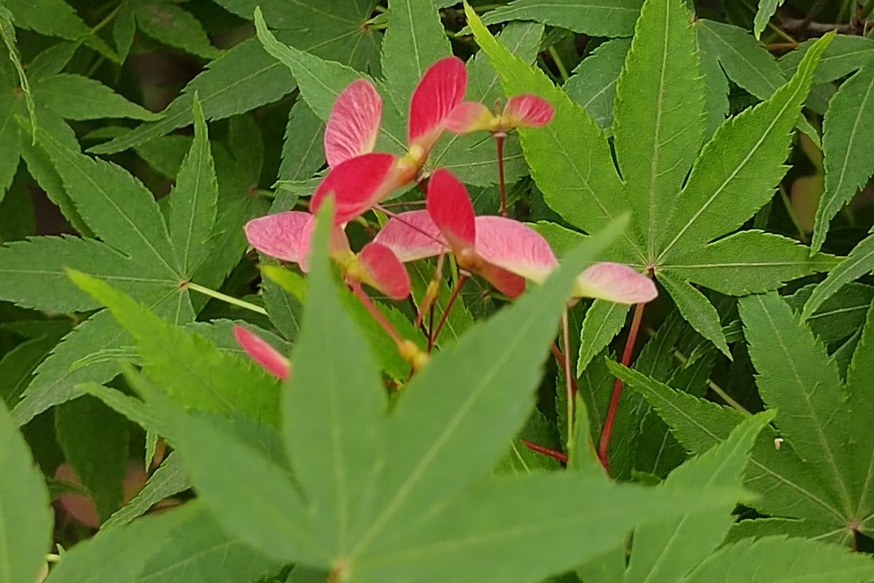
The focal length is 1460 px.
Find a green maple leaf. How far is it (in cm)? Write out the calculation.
Location: (415, 488)
Edges: (154, 378), (538, 576)
Size in the image = √((538 − 154)² + (576 − 378)²) = 432 px
Actual size ≈ 3.8 cm
Distance from the camera = focal length × actual size ÷ size in the image = 1460 × 3.8 ÷ 432 = 12.8 cm
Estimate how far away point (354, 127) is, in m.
0.175
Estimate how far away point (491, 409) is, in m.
0.129
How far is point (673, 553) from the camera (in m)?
0.159
